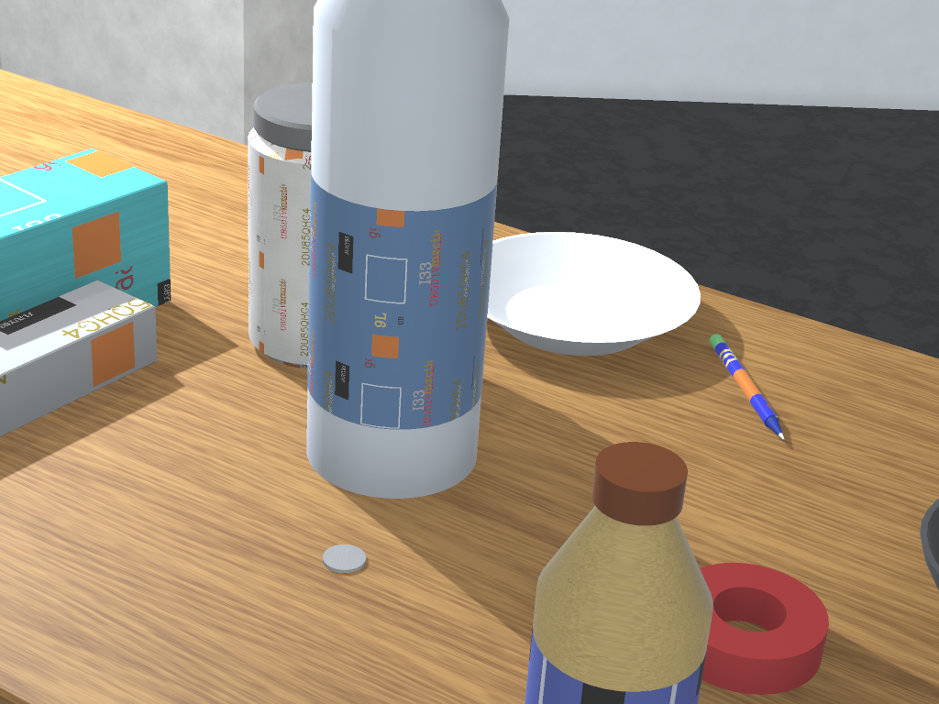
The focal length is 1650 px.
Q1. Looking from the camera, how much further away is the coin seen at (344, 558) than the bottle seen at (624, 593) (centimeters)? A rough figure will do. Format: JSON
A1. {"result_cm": 23}

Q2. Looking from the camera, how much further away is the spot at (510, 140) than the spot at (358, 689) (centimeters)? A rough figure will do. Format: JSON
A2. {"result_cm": 274}

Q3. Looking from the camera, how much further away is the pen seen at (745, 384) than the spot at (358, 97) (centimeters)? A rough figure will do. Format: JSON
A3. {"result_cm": 20}

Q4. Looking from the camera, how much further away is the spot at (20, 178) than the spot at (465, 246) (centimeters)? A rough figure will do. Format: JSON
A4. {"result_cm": 17}

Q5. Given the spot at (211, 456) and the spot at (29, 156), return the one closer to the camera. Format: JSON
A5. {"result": "spot at (211, 456)"}

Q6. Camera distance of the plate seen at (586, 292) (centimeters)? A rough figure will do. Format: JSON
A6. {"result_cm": 102}

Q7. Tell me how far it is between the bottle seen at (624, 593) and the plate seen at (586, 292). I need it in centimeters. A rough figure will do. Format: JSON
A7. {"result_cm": 50}

